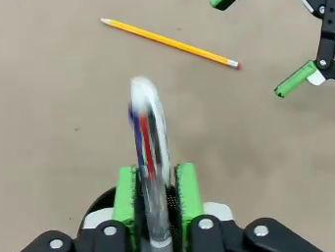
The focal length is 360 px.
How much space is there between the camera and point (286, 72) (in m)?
0.44

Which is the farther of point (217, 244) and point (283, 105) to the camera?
point (283, 105)

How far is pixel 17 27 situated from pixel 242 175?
299 millimetres

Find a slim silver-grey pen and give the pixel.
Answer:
(146,127)

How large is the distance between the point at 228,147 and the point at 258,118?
0.186ft

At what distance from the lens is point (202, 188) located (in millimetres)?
328

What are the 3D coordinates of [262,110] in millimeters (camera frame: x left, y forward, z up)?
(-109, 394, 17)

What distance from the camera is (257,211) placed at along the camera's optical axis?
328 millimetres

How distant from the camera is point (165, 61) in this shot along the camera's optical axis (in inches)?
15.72

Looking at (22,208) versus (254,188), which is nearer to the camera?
(22,208)

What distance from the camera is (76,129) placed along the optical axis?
0.33 metres

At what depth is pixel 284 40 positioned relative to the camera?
472mm

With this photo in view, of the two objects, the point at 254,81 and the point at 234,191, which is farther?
the point at 254,81

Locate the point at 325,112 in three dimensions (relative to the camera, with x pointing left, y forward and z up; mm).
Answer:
(-199, 417, 14)

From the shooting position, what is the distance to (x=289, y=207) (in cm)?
33.7

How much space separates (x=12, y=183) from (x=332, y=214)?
0.32 m

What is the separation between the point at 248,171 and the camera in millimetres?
348

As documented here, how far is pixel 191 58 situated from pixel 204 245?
33.4 cm
